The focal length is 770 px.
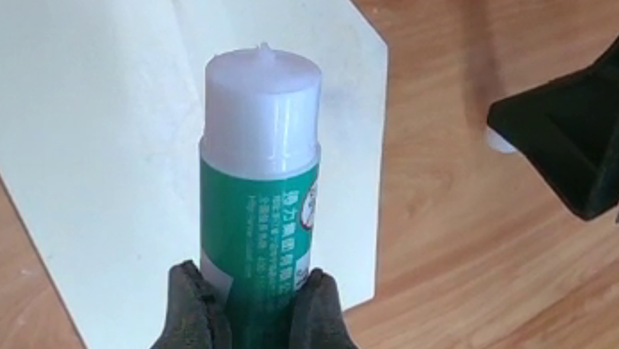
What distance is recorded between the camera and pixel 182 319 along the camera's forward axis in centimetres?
11.3

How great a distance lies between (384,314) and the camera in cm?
38.0

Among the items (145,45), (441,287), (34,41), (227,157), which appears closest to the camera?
(227,157)

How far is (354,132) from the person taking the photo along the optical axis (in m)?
0.361

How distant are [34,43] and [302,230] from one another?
0.615 feet

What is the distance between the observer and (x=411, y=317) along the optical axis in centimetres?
39.0

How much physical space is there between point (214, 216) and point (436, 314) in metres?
0.297

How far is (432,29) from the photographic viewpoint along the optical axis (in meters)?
0.386

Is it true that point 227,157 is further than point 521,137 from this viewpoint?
No

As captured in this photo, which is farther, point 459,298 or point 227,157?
point 459,298

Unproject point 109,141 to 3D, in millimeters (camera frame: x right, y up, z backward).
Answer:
(-77, 12, -293)

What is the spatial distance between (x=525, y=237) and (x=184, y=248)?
210mm

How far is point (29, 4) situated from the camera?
273mm

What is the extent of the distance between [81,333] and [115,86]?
0.096 meters

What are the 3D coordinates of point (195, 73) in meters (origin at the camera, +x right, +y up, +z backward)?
(-0.047, 0.041, -0.312)

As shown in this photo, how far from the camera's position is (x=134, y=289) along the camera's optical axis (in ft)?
0.992

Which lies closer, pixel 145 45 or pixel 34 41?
pixel 34 41

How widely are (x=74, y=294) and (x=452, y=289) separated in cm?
20.2

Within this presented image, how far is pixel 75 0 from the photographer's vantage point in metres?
0.282

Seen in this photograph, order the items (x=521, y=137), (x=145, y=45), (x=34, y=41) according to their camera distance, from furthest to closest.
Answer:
(x=521, y=137)
(x=145, y=45)
(x=34, y=41)

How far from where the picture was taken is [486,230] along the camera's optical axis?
0.418m

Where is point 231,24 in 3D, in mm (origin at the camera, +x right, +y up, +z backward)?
(-33, 62, -320)

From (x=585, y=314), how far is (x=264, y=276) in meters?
0.394
